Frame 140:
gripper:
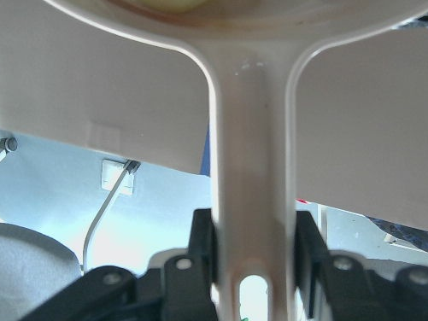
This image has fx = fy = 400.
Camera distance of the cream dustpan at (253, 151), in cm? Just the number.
13.8
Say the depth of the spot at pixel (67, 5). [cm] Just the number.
13.1
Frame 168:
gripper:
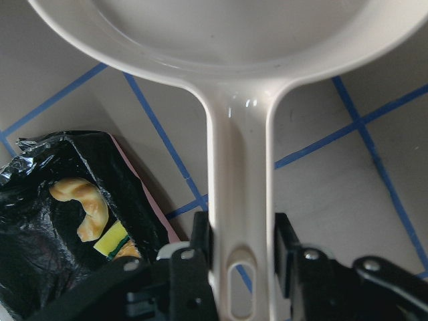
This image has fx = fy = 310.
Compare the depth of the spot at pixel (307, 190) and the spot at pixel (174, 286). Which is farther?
spot at pixel (307, 190)
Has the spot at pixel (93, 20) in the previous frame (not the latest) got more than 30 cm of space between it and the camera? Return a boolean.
false
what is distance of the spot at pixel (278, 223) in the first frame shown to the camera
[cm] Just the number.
13.7
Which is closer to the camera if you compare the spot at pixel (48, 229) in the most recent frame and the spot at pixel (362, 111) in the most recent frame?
spot at pixel (362, 111) in the most recent frame
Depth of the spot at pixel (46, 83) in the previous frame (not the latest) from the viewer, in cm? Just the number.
45.0
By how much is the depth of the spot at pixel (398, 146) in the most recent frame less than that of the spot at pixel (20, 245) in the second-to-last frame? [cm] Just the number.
80.7
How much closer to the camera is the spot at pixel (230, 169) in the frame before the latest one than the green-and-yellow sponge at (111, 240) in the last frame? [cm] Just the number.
30.0
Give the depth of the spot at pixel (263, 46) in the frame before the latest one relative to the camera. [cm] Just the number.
13.5
